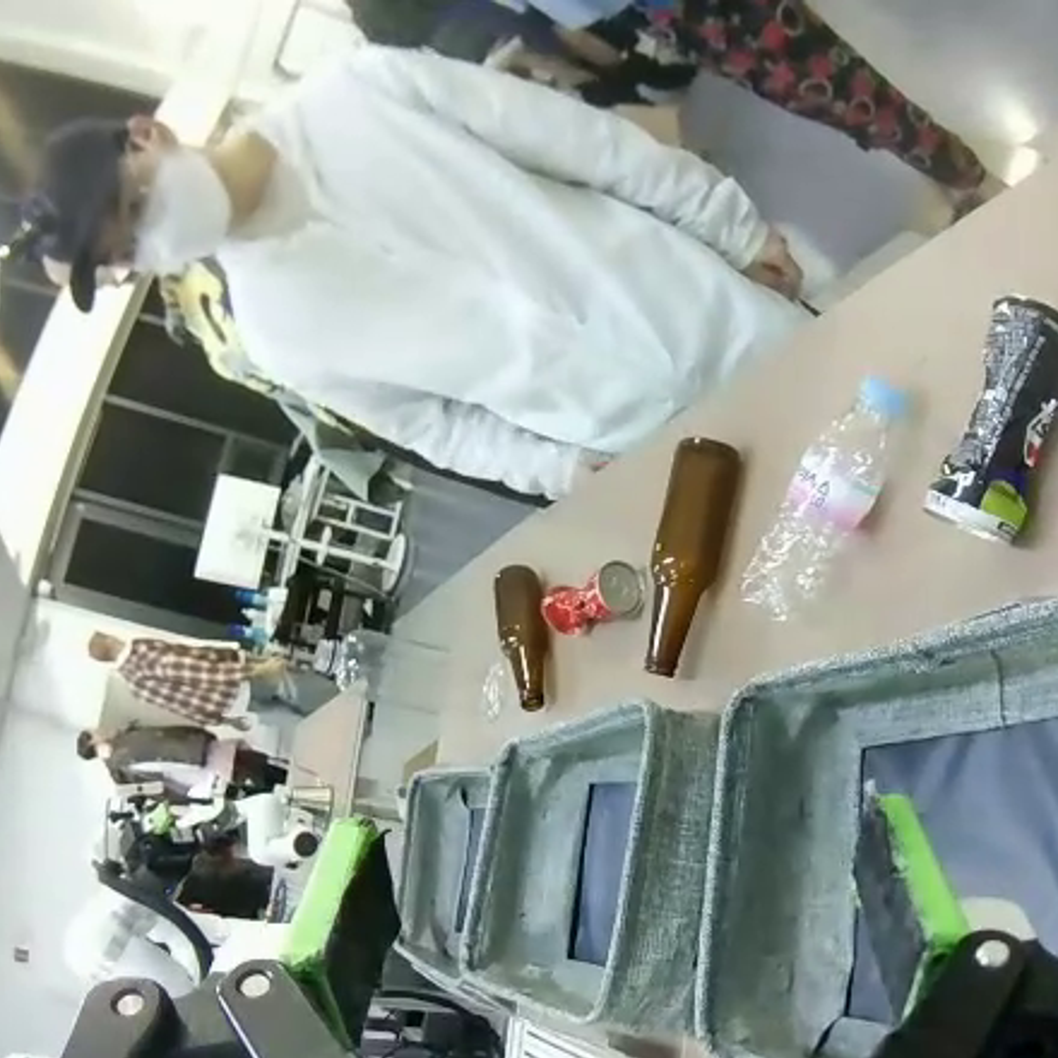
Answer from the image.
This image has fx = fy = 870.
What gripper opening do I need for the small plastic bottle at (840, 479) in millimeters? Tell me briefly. The real-world width of the small plastic bottle at (840, 479) is close to 51 mm.
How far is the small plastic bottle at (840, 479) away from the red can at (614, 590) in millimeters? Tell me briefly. From the small plastic bottle at (840, 479) to the red can at (614, 590) it is 308 mm.
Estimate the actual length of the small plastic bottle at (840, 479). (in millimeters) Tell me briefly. In real life, the small plastic bottle at (840, 479) is about 170 mm long.
